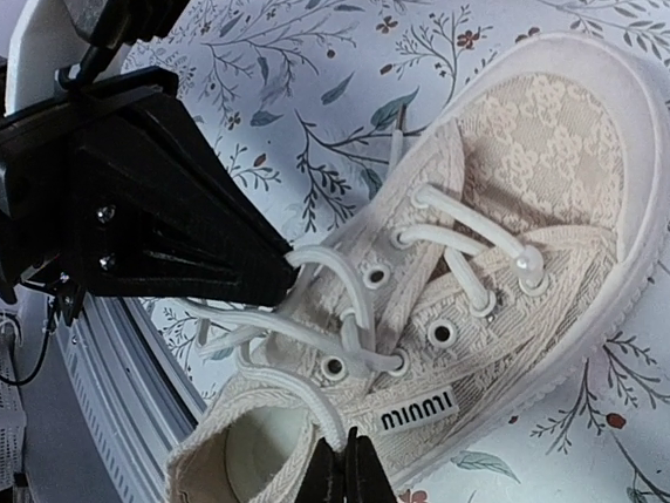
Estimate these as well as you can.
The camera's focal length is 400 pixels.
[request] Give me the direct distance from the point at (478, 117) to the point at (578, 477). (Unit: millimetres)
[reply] 141 millimetres
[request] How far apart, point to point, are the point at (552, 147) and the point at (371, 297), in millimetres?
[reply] 77 millimetres
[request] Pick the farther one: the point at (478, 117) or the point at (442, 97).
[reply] the point at (442, 97)
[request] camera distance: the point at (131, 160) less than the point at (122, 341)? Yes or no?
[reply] yes
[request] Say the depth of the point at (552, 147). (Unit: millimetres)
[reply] 115 millimetres
